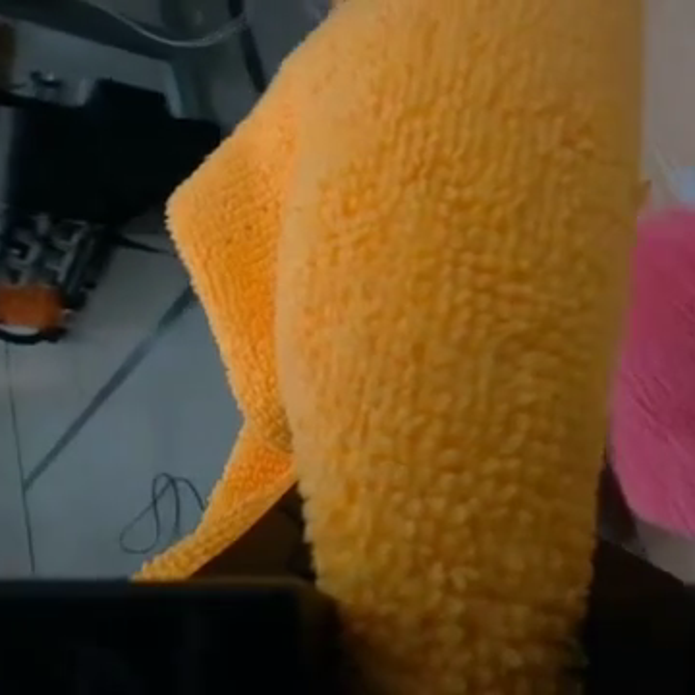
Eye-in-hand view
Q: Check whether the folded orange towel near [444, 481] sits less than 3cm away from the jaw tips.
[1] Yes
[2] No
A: 2
